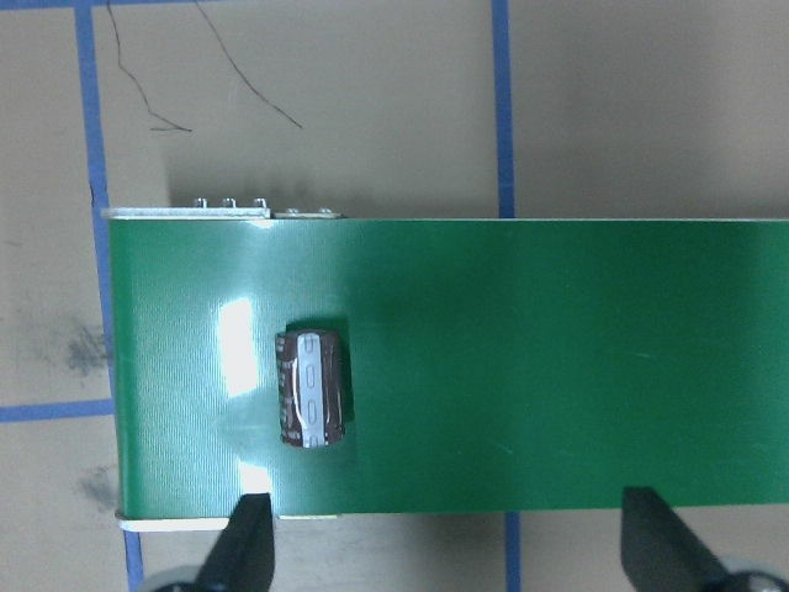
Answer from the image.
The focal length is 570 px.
Judging from the image, the capacitor is about 58 mm long.
The estimated depth of the capacitor from the camera is 278 mm.
The physical width of the capacitor comes out to 31 mm.
